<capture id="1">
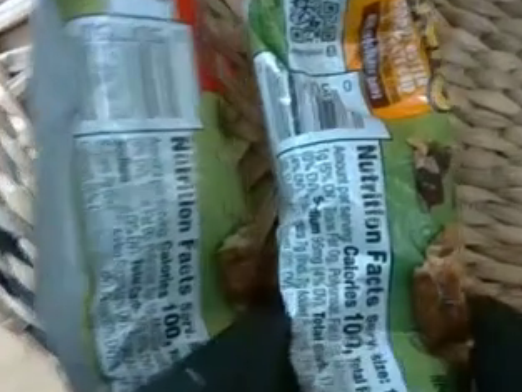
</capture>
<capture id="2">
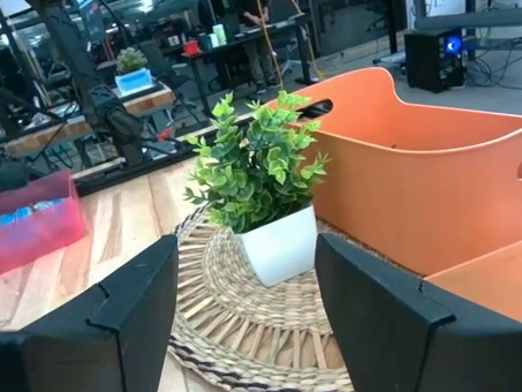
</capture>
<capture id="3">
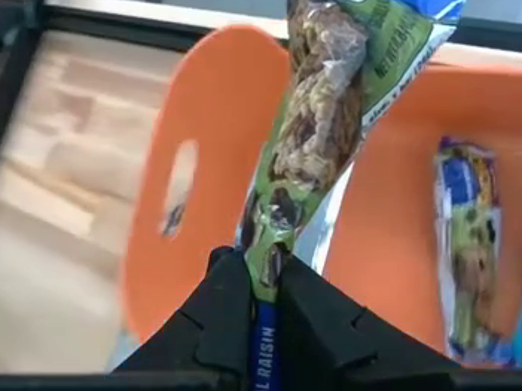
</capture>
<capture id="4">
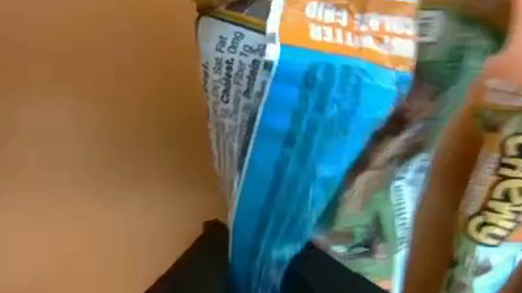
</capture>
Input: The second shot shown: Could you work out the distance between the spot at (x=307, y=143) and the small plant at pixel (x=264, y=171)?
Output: Just about 1.5 inches.
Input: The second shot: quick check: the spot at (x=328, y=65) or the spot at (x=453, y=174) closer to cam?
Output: It looks like the spot at (x=453, y=174) is nearer.
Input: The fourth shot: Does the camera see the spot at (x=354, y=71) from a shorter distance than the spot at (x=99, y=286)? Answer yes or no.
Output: Yes
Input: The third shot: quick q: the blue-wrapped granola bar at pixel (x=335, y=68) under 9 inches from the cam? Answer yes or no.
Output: Yes
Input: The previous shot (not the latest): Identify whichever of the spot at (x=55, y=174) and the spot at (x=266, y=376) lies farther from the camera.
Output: The spot at (x=55, y=174) is more distant.
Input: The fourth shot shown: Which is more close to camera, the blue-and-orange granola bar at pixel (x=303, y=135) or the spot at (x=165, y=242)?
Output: Going with the blue-and-orange granola bar at pixel (x=303, y=135).
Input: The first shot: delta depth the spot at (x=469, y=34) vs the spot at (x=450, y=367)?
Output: Around 0.9 inches deeper.
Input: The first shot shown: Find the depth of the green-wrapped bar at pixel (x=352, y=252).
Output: The green-wrapped bar at pixel (x=352, y=252) sits about 3.7 inches away.
